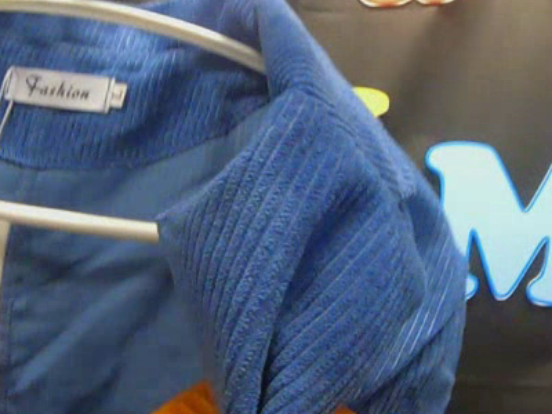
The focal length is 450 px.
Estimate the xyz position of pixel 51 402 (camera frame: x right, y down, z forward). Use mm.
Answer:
(-103, 109, 172)

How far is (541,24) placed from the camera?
695 millimetres

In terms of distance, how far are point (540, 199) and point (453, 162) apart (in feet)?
0.578

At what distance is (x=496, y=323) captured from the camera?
0.650 metres

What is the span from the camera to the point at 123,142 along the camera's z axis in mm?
183

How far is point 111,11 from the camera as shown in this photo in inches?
6.13

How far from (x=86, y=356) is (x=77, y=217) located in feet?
0.249

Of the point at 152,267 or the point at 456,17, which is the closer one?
the point at 152,267

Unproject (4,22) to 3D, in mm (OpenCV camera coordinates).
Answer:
(-122, -92, 155)

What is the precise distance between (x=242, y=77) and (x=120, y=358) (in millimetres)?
154

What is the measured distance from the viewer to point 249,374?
105 millimetres

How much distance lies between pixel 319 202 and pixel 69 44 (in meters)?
0.141

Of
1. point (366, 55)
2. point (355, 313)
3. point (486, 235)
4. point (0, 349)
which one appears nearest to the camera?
point (355, 313)

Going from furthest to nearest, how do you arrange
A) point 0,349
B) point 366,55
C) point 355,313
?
point 366,55 → point 0,349 → point 355,313

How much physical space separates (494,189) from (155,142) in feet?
2.197

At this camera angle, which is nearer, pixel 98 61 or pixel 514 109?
pixel 98 61

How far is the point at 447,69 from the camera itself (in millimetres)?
757

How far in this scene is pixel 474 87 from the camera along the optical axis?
2.411 feet

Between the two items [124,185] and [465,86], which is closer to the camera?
[124,185]

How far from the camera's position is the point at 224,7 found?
0.565 feet

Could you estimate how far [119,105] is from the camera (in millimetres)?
177

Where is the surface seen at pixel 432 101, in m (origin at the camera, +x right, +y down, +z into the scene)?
(0.293, -0.215, 0.760)

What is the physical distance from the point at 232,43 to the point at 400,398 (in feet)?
0.596
